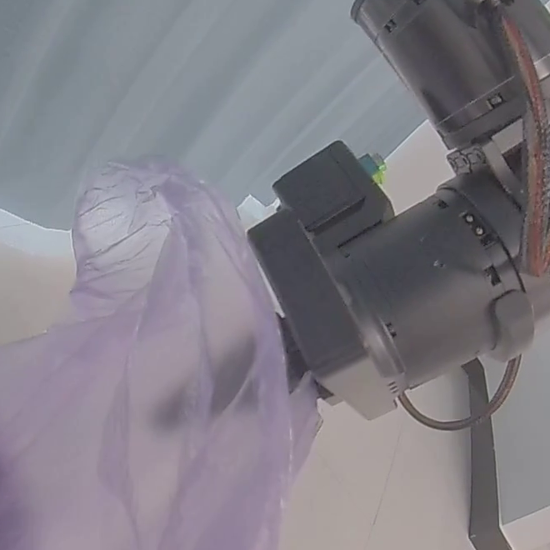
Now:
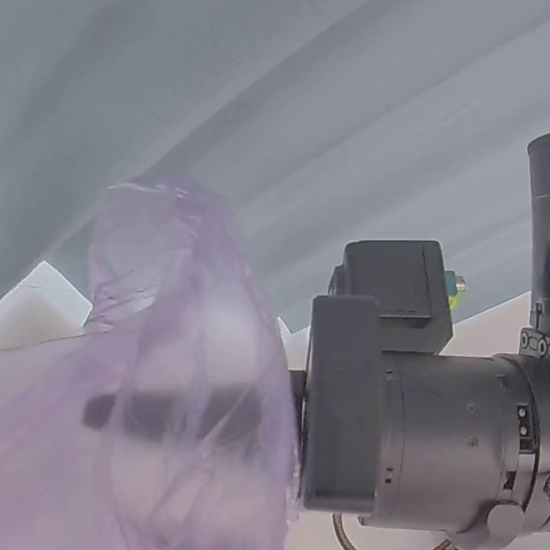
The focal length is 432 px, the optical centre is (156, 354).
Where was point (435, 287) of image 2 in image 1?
moved
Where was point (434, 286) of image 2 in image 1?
moved
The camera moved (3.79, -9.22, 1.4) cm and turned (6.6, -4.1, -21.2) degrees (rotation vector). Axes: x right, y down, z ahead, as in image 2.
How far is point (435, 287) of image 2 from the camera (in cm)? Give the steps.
In image 1: it moved, so can't triangulate
Depth by eye ≈ 13.2 cm
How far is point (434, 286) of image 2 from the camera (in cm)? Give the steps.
In image 1: it moved, so can't triangulate
Depth by eye ≈ 13.2 cm
